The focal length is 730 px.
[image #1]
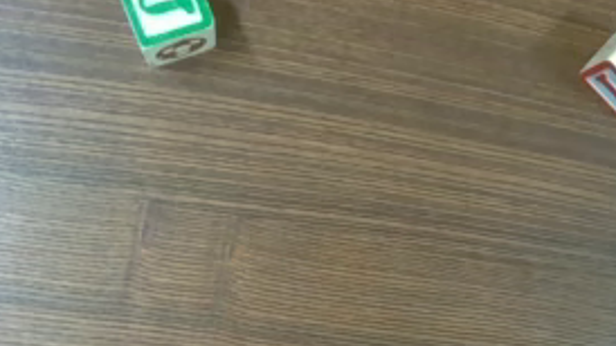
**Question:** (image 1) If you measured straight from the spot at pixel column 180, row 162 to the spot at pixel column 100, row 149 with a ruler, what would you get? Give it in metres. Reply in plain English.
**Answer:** Measured in 3D, the distance from the spot at pixel column 180, row 162 to the spot at pixel column 100, row 149 is 0.032 metres.

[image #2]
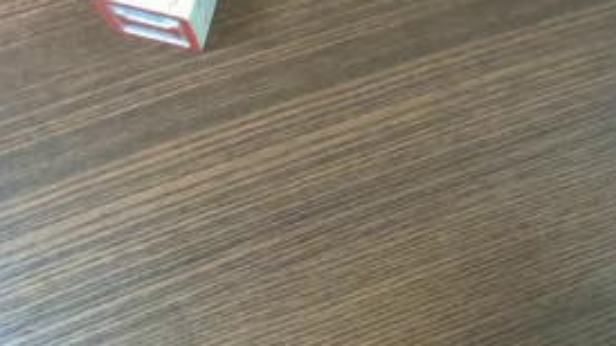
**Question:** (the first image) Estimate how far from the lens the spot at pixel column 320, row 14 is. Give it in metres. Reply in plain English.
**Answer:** The estimated depth of the spot at pixel column 320, row 14 from the camera is 0.326 metres.

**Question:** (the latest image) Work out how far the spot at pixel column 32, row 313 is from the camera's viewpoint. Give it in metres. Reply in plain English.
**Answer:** The distance from the camera to the spot at pixel column 32, row 313 is 0.234 metres.

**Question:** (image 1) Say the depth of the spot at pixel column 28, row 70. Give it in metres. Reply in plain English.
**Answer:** The camera sees the spot at pixel column 28, row 70 at a depth of 0.311 metres.

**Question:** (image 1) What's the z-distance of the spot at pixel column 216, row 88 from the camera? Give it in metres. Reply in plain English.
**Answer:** Seen from the camera, the spot at pixel column 216, row 88 lies at a depth of 0.317 metres.

